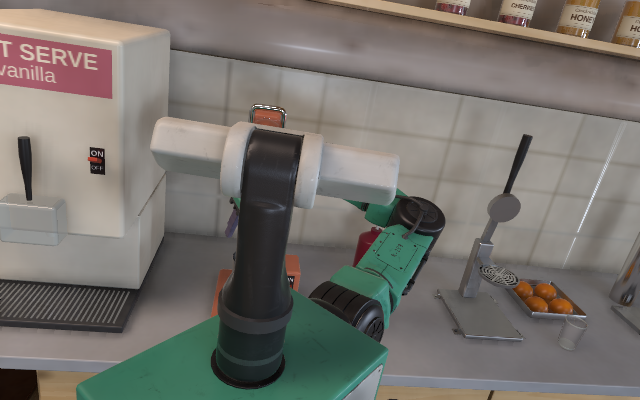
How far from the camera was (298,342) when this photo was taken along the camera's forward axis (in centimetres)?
45.5

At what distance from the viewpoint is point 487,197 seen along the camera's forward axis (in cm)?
161.7

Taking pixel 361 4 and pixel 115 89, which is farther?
pixel 361 4

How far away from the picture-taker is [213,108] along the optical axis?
4.568 feet

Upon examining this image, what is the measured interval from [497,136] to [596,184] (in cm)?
45.4

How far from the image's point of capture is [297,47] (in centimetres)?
136.7

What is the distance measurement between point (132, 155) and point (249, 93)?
1.677ft

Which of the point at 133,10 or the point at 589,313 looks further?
the point at 589,313

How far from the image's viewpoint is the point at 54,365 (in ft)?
3.156

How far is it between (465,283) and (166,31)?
1.140 metres

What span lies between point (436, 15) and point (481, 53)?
0.388 meters

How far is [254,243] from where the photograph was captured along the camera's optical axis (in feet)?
1.116

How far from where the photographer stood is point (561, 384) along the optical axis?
114.7cm

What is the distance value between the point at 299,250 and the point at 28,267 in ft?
2.606

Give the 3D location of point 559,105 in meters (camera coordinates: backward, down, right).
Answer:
(-1.533, -0.324, 0.820)

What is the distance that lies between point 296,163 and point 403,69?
1.206 m

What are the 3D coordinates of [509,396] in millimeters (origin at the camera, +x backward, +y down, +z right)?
(-1179, 517, 499)

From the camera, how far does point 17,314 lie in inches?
40.60

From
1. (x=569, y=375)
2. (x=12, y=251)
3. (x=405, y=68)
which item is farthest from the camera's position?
(x=405, y=68)

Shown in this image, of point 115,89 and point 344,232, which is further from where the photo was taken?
point 344,232

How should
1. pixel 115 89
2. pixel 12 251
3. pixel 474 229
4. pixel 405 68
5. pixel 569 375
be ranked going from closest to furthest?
1. pixel 115 89
2. pixel 12 251
3. pixel 569 375
4. pixel 405 68
5. pixel 474 229

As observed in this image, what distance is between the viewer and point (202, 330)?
0.448 metres

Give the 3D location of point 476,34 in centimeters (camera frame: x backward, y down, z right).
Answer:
(-147.9, -54.7, 51.7)
